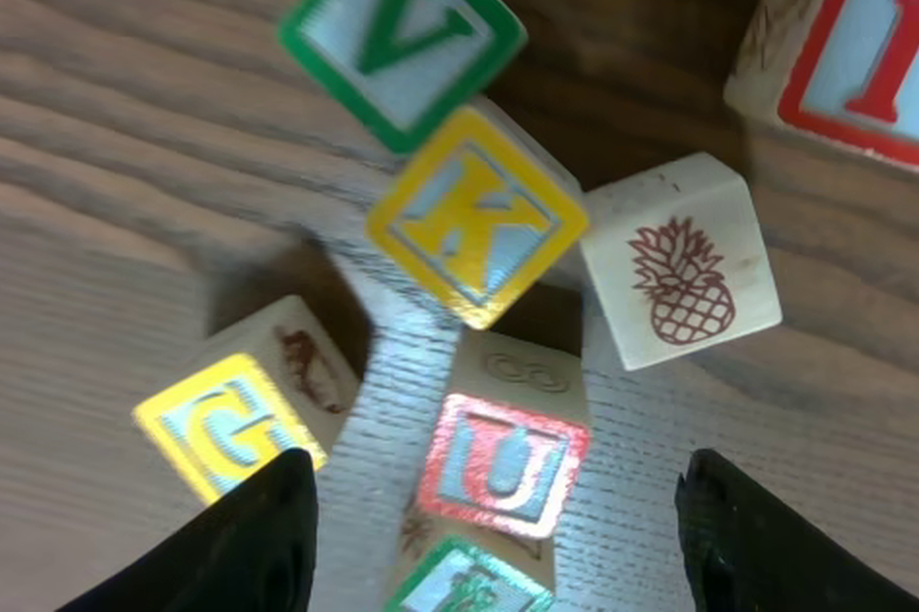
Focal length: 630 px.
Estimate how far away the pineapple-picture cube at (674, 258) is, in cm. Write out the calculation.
Actual size ~ 2.9 cm
Opposite edges: (595, 284), (758, 232)
Apparent size = sqrt((758 - 595)**2 + (284 - 232)**2) = 171 px
Distance = focal length * actual size / apparent size = 630 * 2.9 / 171 = 10.7 cm
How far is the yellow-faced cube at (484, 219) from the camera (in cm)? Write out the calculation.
Actual size ~ 3.0 cm
Opposite edges: (416, 156), (542, 273)
Apparent size = sqrt((542 - 416)**2 + (273 - 156)**2) = 172 px
Distance = focal length * actual size / apparent size = 630 * 3.0 / 172 = 11.0 cm
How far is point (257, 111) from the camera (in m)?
0.137
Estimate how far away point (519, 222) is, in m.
0.110
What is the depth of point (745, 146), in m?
0.134
